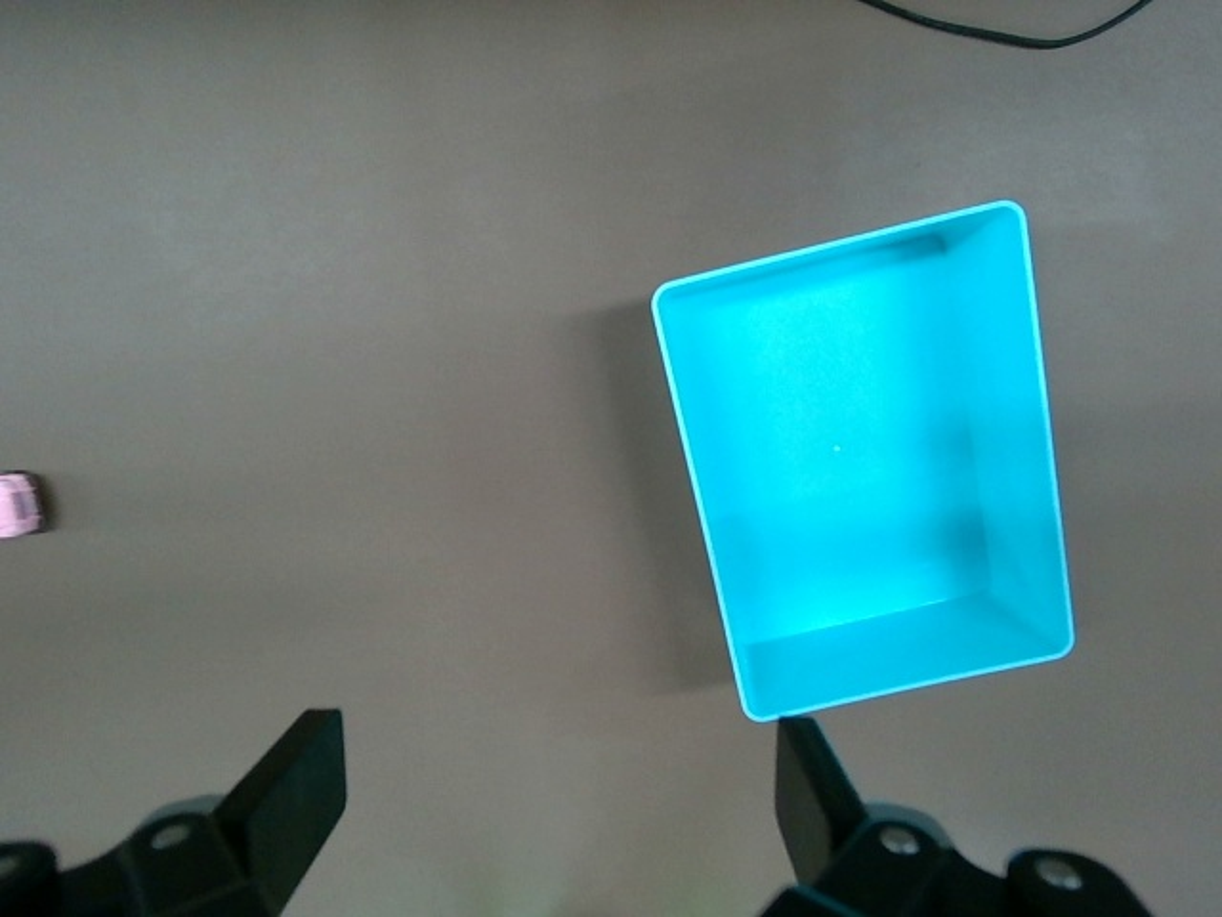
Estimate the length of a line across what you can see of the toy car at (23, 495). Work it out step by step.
True size ≈ 5.4 cm
Edge pixels: (23, 470), (23, 535)
Size in the image = 535 − 470 = 65 px
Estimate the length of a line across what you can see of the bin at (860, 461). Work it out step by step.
True size ≈ 25.7 cm
Edge pixels: (697, 502), (1051, 425)
Size in the image = √((1051 − 697)² + (502 − 425)²) = 362 px
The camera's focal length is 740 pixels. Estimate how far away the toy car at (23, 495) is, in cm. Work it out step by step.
Distance = focal length × true size ÷ size in the image = 740 × 5.4 ÷ 65 = 61.5 cm
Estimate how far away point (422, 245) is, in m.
0.564
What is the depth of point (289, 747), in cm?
13.1
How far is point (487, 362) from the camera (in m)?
0.582
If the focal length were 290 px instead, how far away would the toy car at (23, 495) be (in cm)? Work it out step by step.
Distance = focal length × true size ÷ size in the image = 290 × 5.4 ÷ 65 = 24.1 cm
